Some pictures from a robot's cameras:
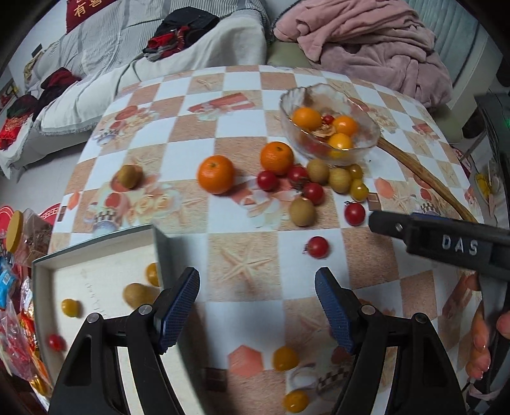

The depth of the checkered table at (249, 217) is 19.1 cm.
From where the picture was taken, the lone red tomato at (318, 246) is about 16.5 cm away.
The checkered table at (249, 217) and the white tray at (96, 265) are 18.0 cm apart.
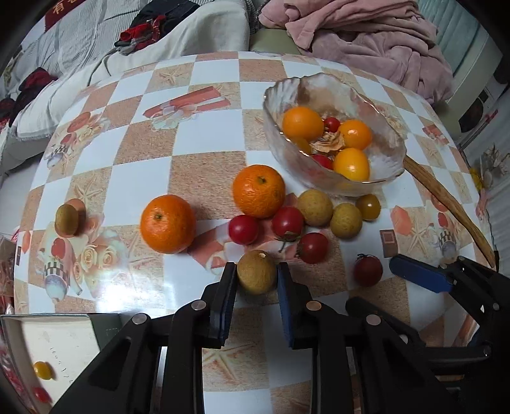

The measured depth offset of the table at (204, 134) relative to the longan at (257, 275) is 6.5 cm.
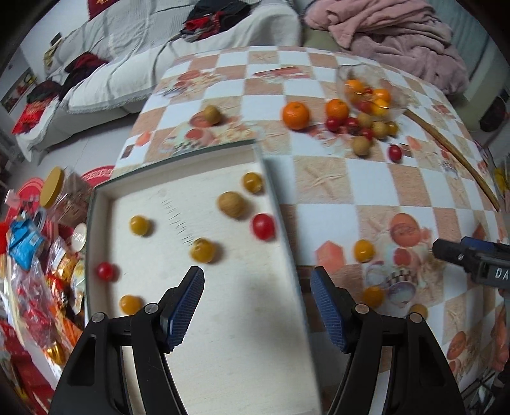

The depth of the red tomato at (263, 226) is 17.2 cm.
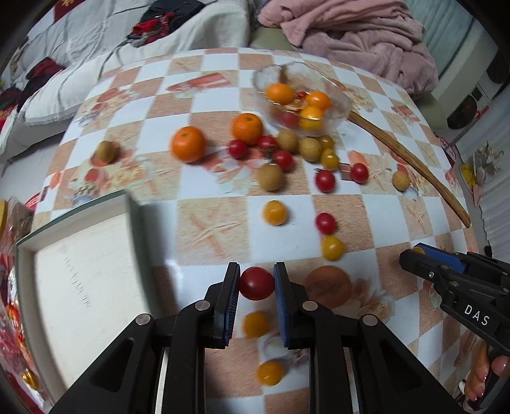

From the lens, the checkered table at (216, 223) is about 17.6 cm away.
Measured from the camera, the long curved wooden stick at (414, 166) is 23.4 cm away.
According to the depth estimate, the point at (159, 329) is 6.7 cm from the camera.
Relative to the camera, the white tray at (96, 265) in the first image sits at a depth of 15.8 cm.
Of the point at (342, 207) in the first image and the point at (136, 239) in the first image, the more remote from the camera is the point at (342, 207) in the first image.
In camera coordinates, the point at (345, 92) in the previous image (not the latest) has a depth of 22.1 cm.
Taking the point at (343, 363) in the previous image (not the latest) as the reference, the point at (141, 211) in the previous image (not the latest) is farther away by 6.2 cm.
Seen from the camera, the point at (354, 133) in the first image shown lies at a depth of 21.7 cm.
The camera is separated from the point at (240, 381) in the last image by 12.7 cm.
